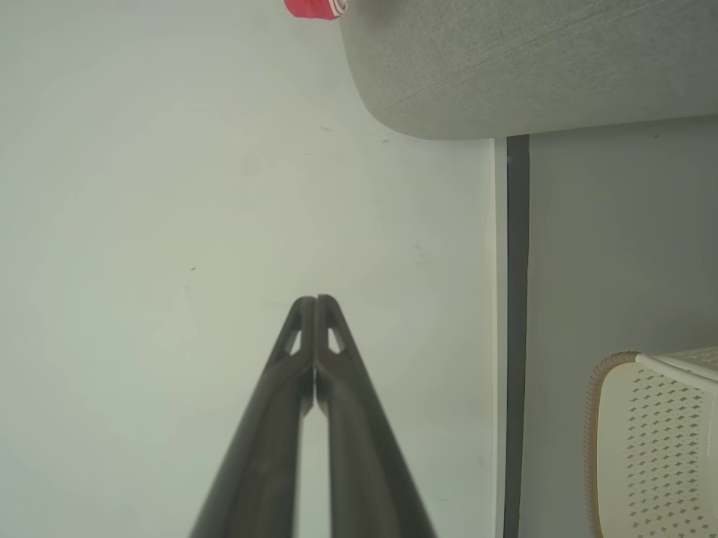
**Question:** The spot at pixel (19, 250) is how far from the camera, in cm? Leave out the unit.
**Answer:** 50.3

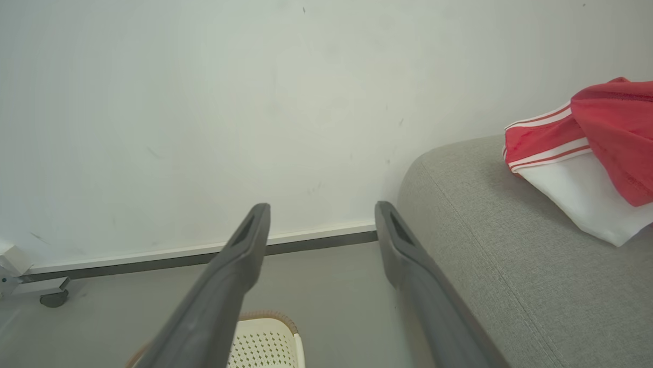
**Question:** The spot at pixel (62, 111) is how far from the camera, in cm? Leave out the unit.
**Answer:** 58.2

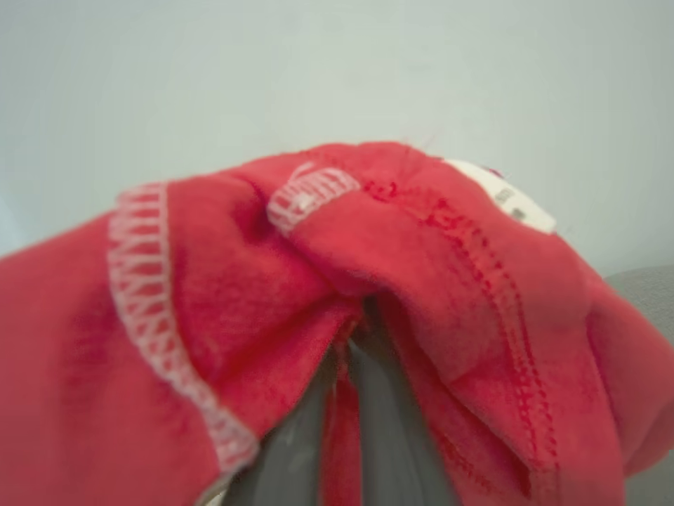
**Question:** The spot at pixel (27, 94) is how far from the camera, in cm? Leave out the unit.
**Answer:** 66.1

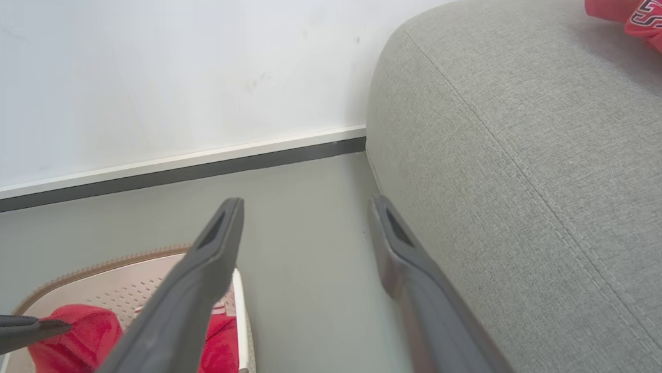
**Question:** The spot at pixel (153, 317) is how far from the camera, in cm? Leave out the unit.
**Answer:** 6.8

